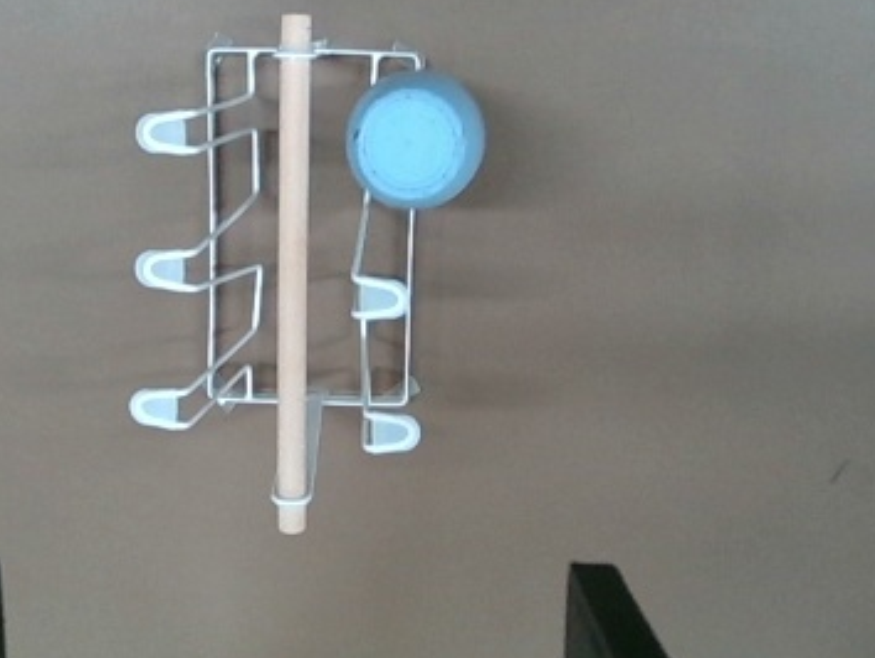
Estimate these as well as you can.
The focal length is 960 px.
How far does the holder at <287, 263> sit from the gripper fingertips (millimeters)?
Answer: 294
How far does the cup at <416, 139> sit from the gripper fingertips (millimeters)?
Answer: 311
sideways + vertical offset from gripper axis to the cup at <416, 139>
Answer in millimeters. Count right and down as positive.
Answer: (44, -92)
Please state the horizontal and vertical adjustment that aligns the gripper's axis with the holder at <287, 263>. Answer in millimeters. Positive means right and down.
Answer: (-17, -34)
